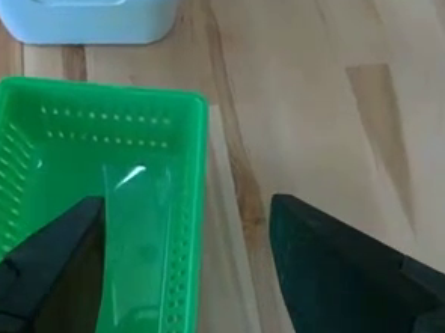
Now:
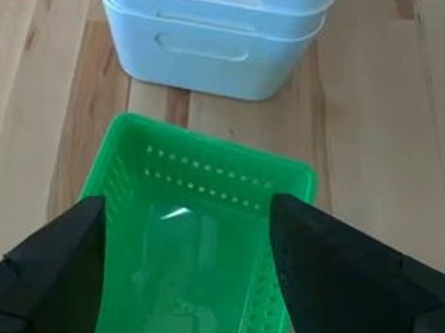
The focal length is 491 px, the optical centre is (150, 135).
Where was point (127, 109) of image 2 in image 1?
[20, 75]
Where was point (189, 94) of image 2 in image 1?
[83, 49]
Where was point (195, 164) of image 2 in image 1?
[91, 116]
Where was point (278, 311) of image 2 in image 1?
[190, 238]
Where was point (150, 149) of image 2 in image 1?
[44, 110]
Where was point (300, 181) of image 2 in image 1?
[193, 108]
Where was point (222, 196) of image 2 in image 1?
[128, 142]
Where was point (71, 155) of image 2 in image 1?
out of view
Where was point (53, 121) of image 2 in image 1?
out of view
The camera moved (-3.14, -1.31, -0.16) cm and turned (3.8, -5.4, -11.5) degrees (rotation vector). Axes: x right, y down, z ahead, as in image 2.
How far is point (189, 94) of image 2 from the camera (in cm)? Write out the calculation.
Same point in image 1: (83, 49)
Lens distortion: small
Corrected for the turn = (83, 49) rotated by (-3.8, 5.4, 11.5) degrees = (145, 76)
Parallax in x = 145 - 189 = -44 px
Pixels from centre = 145 - 150 = -5 px
Depth = (focal length * move right - pixels from centre * move ahead) / parallax = (491 * (-3.14) - (-5) * (-0.16)) / (-44) = (-1541.74 - 0.8) / (-44) = -1542.54 / (-44) = 35.1 cm
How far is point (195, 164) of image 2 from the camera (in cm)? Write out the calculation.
Same point in image 1: (91, 116)
Lens distortion: small
Corrected for the turn = (91, 116) rotated by (-3.8, 5.4, 11.5) degrees = (139, 142)
Parallax in x = 139 - 195 = -56 px
Pixels from centre = 139 - 150 = -11 px
Depth = (focal length * move right - pixels from centre * move ahead) / parallax = (491 * (-3.14) - (-11) * (-0.16)) / (-56) = (-1541.74 - 1.76) / (-56) = -1543.5 / (-56) = 27.6 cm
